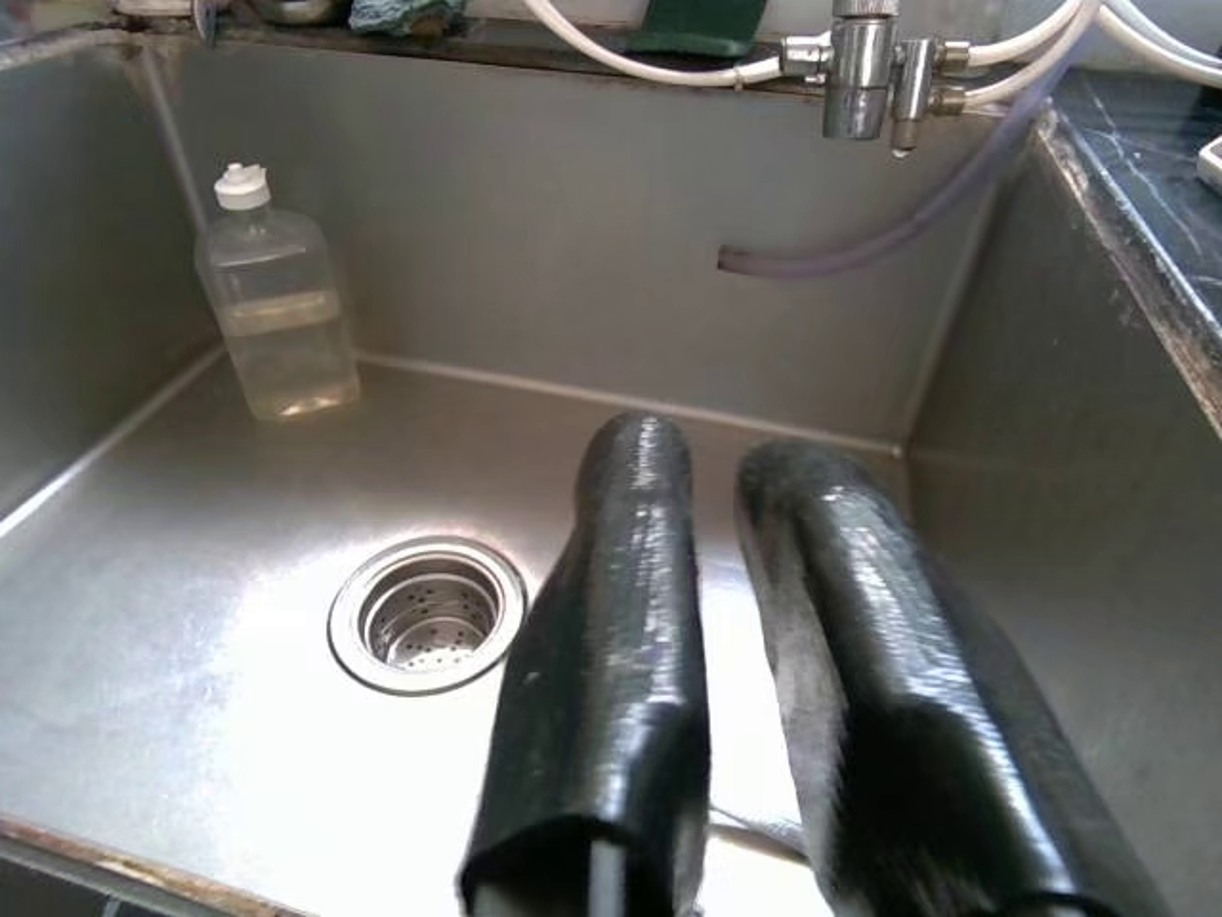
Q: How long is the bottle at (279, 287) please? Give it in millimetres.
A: around 166 mm
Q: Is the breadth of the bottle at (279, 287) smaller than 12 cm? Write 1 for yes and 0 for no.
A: 1
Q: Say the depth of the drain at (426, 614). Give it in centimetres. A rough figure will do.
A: around 43 cm
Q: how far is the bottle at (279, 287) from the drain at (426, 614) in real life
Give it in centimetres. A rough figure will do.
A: around 22 cm
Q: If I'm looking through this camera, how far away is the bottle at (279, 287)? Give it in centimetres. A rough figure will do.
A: around 47 cm
